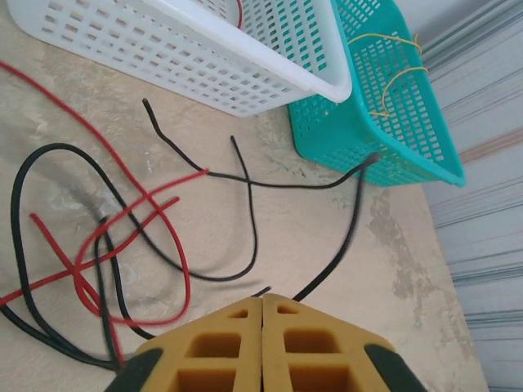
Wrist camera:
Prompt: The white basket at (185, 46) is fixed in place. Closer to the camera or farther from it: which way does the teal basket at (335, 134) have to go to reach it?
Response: closer

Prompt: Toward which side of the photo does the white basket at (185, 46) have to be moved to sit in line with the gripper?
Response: right

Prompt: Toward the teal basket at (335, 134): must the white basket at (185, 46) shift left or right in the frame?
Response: right

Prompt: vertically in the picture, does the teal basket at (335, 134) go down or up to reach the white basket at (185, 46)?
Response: up

